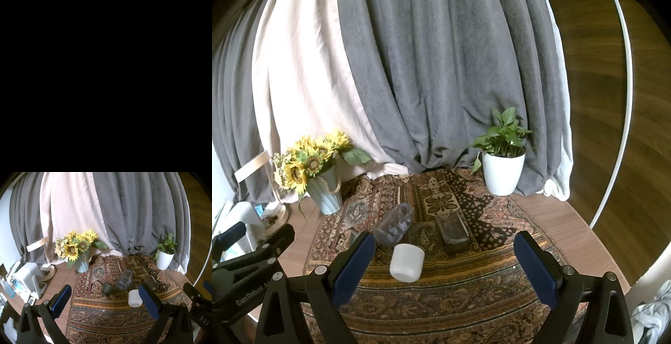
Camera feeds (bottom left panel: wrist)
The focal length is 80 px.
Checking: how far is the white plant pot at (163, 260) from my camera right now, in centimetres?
44.1
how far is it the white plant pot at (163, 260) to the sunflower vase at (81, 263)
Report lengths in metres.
0.532
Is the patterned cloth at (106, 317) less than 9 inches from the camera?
no
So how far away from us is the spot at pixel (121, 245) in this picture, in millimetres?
583
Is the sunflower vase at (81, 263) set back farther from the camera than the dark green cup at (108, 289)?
yes
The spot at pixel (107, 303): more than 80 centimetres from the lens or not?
no
